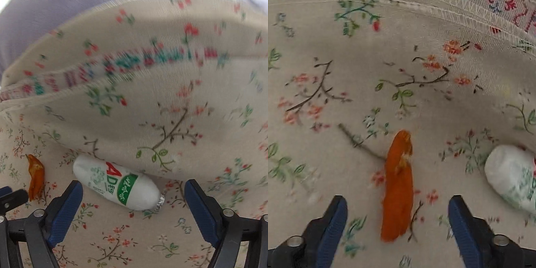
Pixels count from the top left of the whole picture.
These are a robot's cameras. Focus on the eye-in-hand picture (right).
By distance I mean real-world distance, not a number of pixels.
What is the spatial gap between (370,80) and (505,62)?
9.8 cm

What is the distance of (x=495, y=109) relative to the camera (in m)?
0.132

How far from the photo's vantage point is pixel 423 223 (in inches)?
6.16

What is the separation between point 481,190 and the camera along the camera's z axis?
181mm

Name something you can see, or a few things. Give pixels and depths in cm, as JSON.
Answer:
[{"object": "orange peel", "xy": [398, 189], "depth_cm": 14.9}]

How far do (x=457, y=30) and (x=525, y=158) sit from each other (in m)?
0.130

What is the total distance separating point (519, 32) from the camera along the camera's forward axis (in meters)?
0.098

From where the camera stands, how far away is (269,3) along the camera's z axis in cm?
11.3

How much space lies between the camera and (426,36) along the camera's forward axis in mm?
112

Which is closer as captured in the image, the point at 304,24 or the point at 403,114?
the point at 304,24

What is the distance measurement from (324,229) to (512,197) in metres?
0.166

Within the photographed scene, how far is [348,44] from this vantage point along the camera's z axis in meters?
0.128

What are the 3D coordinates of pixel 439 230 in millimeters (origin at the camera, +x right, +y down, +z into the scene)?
(31, 79, 159)

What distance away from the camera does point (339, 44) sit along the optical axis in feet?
0.425

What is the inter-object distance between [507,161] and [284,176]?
17.8 cm

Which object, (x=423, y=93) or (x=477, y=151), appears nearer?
(x=423, y=93)

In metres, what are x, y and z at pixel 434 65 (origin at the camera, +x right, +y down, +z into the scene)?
(0.020, -0.041, 0.122)

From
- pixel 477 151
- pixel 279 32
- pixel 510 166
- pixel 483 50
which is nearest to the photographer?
pixel 483 50
